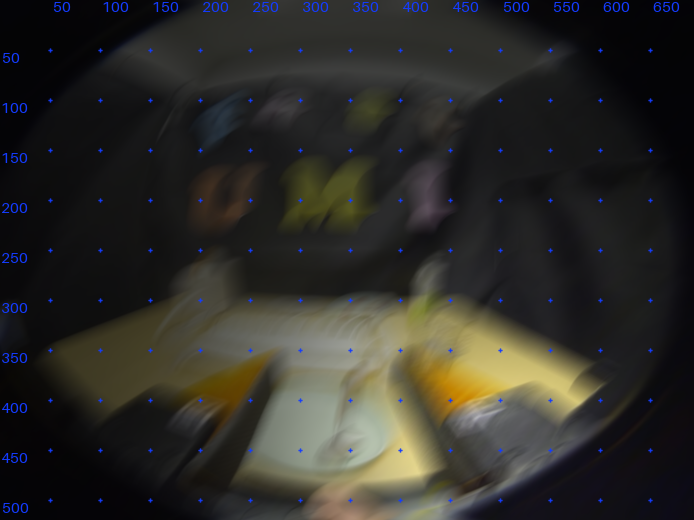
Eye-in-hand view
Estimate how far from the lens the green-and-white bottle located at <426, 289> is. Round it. Approximately 66 centimetres.
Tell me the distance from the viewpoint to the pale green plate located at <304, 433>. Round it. Approximately 19 centimetres.
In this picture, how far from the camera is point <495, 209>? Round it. Approximately 99 centimetres.
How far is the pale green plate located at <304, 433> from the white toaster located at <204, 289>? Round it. Approximately 53 centimetres.
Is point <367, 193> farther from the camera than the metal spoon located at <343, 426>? Yes.
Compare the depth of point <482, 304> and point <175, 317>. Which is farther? Point <482, 304>.
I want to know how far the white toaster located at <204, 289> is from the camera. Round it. Approximately 56 centimetres.
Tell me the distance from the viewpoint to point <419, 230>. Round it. Approximately 97 centimetres.
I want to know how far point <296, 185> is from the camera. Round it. Approximately 93 centimetres.
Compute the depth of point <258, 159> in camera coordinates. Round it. Approximately 90 centimetres.
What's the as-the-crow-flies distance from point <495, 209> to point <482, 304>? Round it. Approximately 56 centimetres.
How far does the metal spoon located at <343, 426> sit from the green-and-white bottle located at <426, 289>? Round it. Approximately 53 centimetres.
